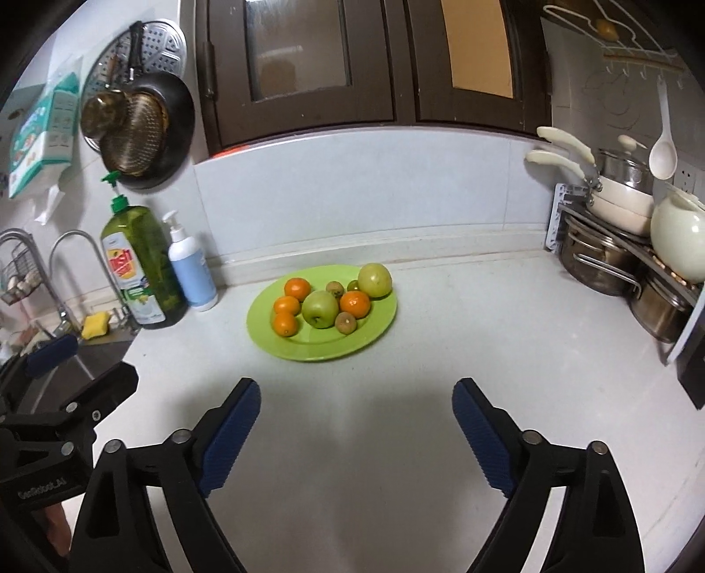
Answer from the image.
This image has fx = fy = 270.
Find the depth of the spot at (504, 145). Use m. 0.404 meters
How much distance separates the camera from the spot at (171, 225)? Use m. 0.358 meters
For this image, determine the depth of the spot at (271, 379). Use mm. 313 millimeters
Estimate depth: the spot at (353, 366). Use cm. 32.2 centimeters
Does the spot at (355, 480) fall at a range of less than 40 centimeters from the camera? yes
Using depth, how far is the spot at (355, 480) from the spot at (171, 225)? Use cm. 44.3 centimeters
